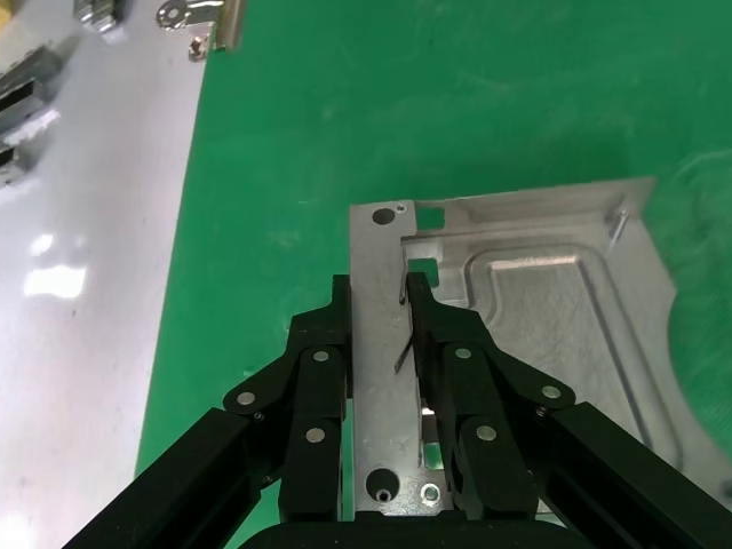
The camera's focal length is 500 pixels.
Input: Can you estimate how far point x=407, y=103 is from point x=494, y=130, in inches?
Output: 2.0 in
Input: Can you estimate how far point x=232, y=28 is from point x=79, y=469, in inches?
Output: 14.8 in
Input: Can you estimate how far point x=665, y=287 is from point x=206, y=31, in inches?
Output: 13.4 in
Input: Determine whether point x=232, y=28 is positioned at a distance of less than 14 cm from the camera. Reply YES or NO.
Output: NO
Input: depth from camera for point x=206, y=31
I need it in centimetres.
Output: 36.0 cm
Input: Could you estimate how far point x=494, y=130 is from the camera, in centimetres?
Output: 24.0 cm
